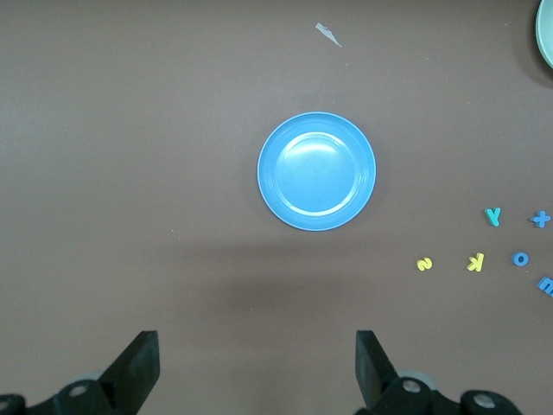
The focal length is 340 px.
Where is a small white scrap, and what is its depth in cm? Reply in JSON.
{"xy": [320, 26], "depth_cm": 55.1}
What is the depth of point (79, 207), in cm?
58.9
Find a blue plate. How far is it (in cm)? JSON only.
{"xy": [317, 164], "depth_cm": 57.2}
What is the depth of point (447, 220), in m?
0.589
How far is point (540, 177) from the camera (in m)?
0.579
